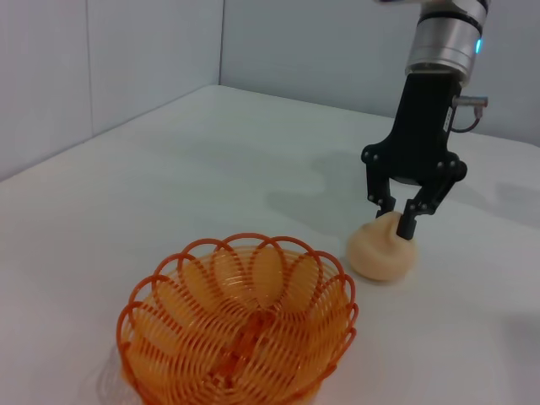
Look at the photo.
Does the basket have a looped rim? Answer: Yes, the basket's rim is made of loops.
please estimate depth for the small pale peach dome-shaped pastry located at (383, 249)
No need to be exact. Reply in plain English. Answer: Looks like 17 in.
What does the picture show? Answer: A robot arm's gripper is at a pale peach rounded object on a white surface, near an orange woven basket.
